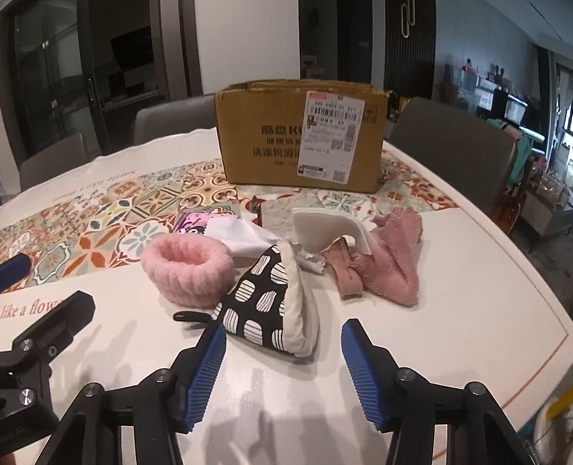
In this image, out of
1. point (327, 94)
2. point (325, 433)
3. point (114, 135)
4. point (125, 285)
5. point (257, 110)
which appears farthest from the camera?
point (114, 135)

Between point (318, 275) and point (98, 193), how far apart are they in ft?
1.616

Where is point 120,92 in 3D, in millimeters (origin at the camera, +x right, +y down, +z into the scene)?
(-2387, -2122, 2791)

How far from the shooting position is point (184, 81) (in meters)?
1.326

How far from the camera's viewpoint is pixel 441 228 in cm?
30.8

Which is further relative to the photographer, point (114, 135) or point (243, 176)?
point (114, 135)

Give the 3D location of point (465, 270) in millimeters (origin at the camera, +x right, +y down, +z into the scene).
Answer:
(207, 39, 246)

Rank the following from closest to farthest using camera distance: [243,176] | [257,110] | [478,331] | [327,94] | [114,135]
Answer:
1. [478,331]
2. [327,94]
3. [257,110]
4. [243,176]
5. [114,135]

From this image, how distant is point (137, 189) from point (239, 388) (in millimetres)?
415

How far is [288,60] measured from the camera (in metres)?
1.323

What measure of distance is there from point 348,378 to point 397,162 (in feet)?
1.453

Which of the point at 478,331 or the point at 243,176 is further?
the point at 243,176

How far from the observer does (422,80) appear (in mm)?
2198

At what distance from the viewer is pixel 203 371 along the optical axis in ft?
0.268

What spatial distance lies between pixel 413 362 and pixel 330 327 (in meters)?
0.077

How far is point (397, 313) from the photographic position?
0.684 feet

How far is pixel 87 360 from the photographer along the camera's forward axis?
0.546 feet

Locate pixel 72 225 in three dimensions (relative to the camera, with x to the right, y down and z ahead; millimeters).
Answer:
(-391, -25, 354)

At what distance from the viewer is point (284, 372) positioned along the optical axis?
0.172m

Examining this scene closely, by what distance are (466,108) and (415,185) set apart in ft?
10.492

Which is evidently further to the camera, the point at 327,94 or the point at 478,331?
the point at 327,94

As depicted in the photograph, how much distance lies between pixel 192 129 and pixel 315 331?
76.1cm

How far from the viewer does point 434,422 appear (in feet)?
0.159
